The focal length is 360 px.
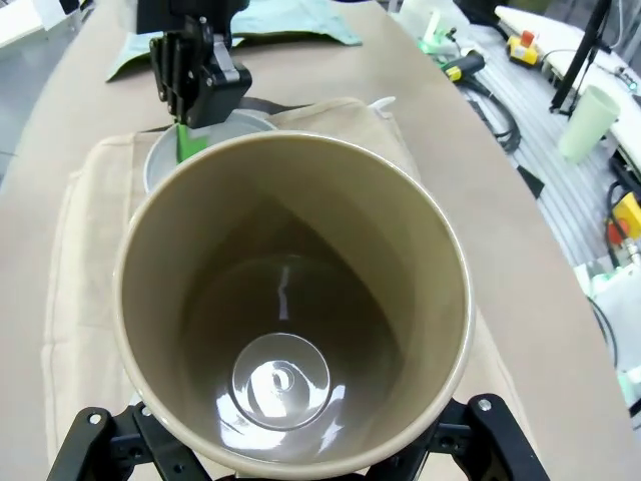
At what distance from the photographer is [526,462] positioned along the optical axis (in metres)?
0.07

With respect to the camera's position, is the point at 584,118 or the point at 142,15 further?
the point at 584,118

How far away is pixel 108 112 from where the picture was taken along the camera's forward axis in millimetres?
387

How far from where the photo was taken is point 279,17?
0.51 meters

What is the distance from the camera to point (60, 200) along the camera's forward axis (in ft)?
1.04

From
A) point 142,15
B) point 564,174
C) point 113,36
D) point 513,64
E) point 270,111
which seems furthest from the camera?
point 513,64

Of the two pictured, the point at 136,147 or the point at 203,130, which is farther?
the point at 136,147

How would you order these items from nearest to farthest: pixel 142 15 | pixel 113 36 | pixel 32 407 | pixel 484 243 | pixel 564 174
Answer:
1. pixel 142 15
2. pixel 32 407
3. pixel 484 243
4. pixel 113 36
5. pixel 564 174

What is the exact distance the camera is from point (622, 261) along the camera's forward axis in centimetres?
42.7

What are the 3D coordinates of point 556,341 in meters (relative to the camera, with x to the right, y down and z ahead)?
(0.218, 0.083, 0.268)

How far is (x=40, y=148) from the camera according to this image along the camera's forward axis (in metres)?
0.36

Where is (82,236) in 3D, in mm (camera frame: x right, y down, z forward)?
(-200, -10, 272)

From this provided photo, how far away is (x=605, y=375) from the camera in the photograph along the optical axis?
9.82 inches

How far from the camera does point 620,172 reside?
0.54m

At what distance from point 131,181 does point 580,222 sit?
679 mm

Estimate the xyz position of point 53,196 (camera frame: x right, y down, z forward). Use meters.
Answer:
(-0.278, -0.055, 0.318)

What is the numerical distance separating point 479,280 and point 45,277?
394 mm

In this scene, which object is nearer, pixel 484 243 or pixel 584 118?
pixel 484 243

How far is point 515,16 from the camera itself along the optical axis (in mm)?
878

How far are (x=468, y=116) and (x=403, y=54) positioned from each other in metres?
0.15

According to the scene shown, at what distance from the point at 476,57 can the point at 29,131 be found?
2.847ft

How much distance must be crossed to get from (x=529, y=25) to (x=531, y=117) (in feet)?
1.60

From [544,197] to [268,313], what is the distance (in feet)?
1.93
